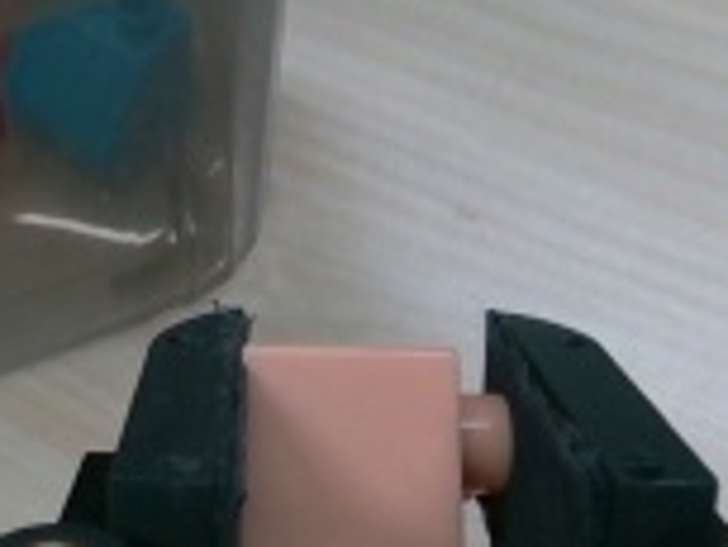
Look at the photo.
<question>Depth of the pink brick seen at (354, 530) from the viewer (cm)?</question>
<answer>~8.0 centimeters</answer>
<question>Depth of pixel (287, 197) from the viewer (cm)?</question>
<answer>~23.9 centimeters</answer>
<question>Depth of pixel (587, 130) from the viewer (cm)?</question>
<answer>~24.9 centimeters</answer>
